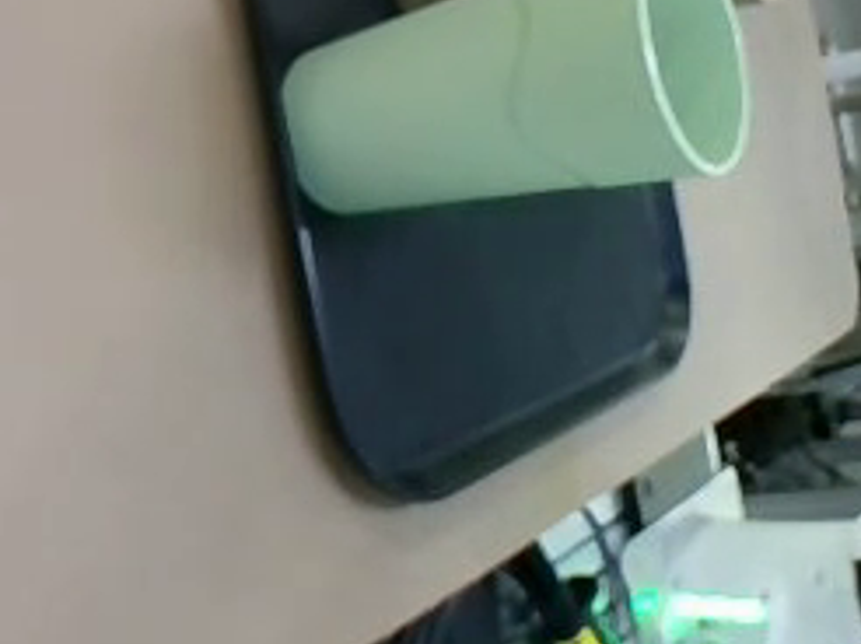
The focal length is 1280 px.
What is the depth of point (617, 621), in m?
0.933
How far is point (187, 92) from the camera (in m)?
0.427
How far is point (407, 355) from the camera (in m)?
0.519
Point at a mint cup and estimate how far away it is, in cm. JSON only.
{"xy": [589, 68], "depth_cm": 39.2}
